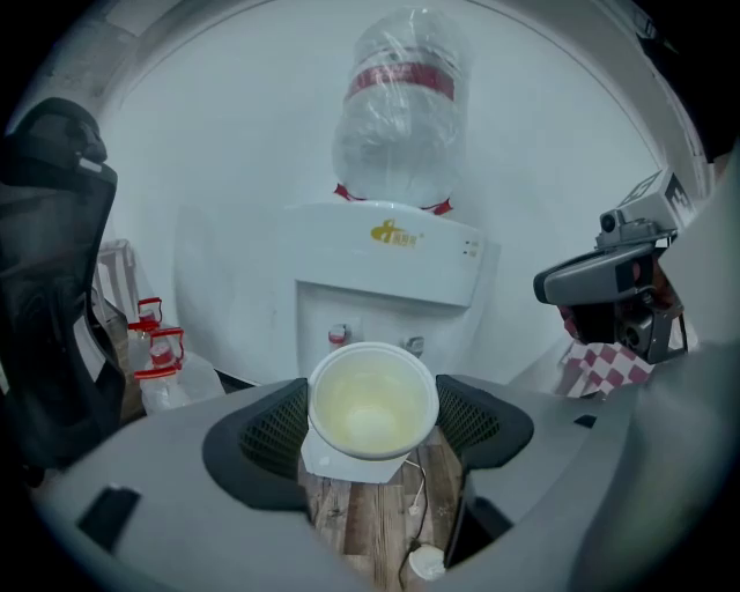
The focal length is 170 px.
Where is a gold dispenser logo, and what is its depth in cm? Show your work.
Position in the image: (386, 232)
Opposite edges: (376, 226), (417, 240)
Apparent span = sqrt((417 - 376)^2 + (240 - 226)^2) = 43 px
Real span ≈ 5.0 cm
Depth = focal length * real span / apparent span = 170 * 5.0 / 43 = 19.8 cm
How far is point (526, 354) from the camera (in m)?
0.581
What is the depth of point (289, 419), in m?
0.063
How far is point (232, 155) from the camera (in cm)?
38.4
